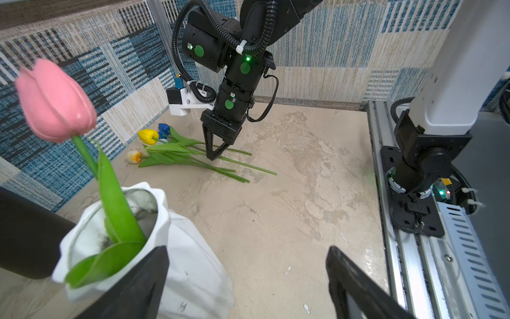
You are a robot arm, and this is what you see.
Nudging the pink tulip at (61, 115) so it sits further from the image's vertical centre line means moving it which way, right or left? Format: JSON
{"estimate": "left"}
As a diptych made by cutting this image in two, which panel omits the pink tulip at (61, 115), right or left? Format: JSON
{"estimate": "right"}
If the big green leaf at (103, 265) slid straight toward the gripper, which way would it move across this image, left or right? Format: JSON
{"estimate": "right"}
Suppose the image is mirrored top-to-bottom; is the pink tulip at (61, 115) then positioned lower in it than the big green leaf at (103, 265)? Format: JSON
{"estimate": "yes"}
